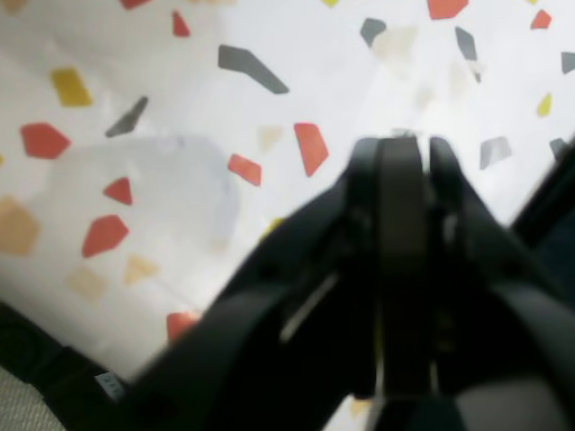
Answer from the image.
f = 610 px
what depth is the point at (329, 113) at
I'd say 17.0 cm.
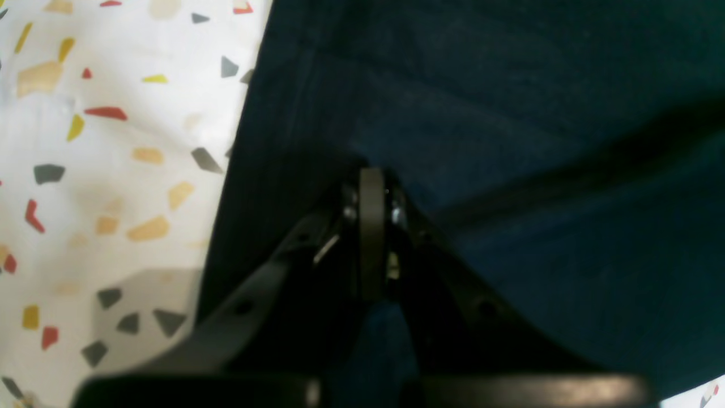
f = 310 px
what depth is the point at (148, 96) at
I'd say 10.9 cm.
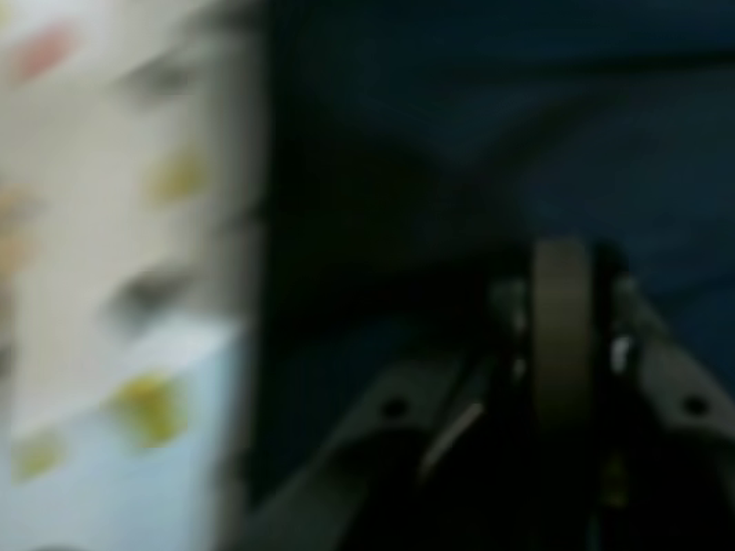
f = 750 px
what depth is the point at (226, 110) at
I'd say 15.0 cm.
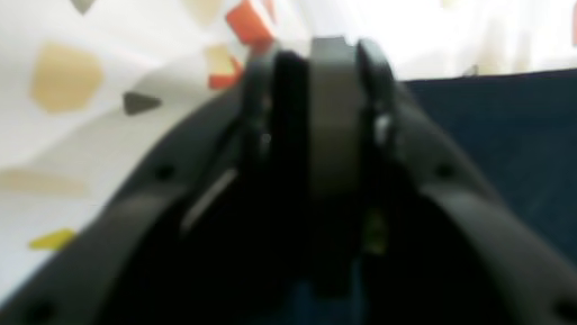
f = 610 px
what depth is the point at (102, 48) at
I'd say 10.7 cm.
